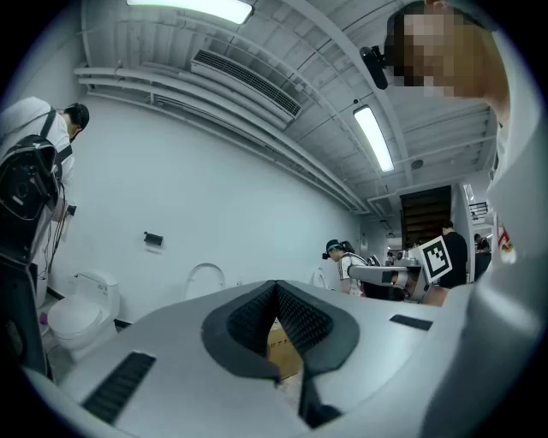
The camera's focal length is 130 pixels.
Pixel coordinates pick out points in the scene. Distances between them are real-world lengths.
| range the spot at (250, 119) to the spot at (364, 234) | 4.35 m |
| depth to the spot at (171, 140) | 1.14 m |
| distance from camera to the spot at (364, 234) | 3.67 m |
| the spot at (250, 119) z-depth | 1.21 m |
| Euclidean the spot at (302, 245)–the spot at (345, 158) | 1.70 m |
